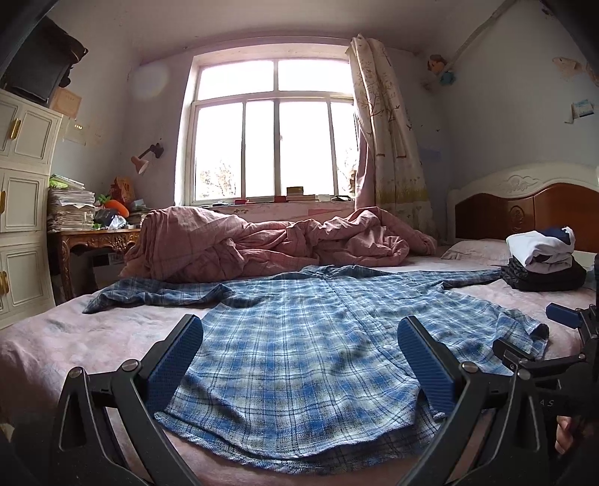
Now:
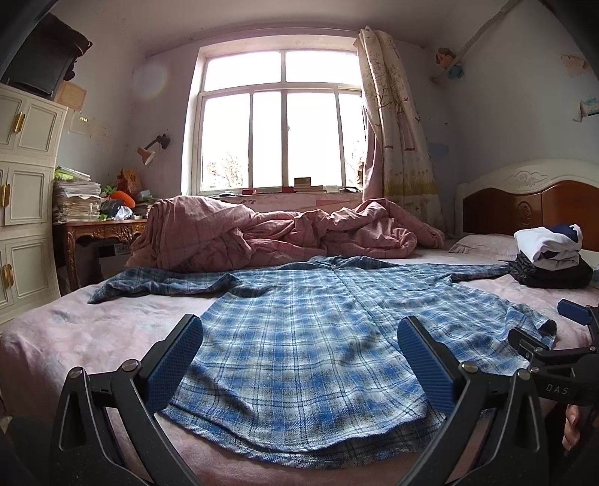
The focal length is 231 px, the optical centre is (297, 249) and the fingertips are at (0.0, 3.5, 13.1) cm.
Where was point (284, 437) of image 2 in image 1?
[275, 445]
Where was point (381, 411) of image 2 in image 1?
[370, 419]
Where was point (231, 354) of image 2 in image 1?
[224, 364]
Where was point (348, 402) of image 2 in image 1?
[338, 411]
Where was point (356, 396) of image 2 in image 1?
[345, 404]
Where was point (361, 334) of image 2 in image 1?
[352, 343]
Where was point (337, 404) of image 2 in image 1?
[327, 412]
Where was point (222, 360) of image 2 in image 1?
[215, 370]
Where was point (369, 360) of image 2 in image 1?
[360, 369]
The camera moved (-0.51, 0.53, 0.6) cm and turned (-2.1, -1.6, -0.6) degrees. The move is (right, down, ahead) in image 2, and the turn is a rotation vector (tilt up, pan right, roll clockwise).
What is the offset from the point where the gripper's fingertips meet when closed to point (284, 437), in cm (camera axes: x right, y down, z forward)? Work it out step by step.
In image 1: (275, 445)
Lens distortion: too large to triangulate
Depth by eye ≈ 14.0 cm
Right of the camera ≈ -1.1 cm
Down from the camera ≈ 15.3 cm
Offset = (right, down, depth) - fingertips = (-1.1, 15.3, 14.0) - (0.0, 3.5, 13.1) = (-1.1, 11.8, 0.9) cm
If I closed now, would that point be between the fingertips? no
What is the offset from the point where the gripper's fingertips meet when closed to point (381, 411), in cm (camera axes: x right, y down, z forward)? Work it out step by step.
In image 1: (370, 419)
Lens distortion: too large to triangulate
Depth by eye ≈ 15.1 cm
Right of the camera ≈ 7.2 cm
Down from the camera ≈ 13.9 cm
Offset = (right, down, depth) - fingertips = (7.2, 13.9, 15.1) - (0.0, 3.5, 13.1) = (7.2, 10.4, 2.0) cm
If I closed now, would that point be between the fingertips? no
